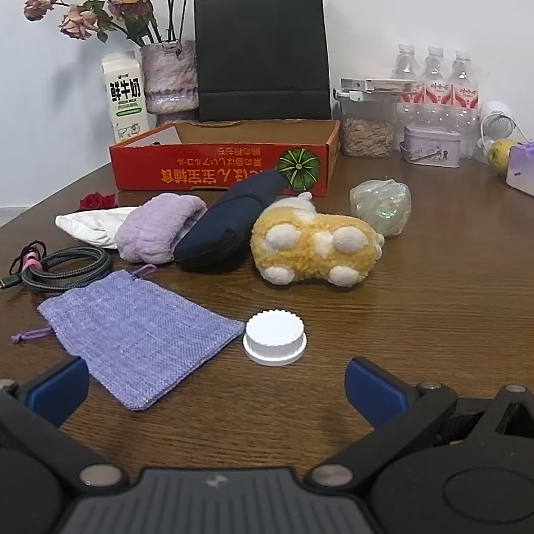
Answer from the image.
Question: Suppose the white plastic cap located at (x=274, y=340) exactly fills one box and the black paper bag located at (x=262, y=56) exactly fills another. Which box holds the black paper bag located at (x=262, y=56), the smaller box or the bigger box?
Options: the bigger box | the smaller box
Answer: the bigger box

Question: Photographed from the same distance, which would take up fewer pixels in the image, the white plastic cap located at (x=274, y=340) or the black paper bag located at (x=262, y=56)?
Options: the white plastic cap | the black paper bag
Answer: the white plastic cap

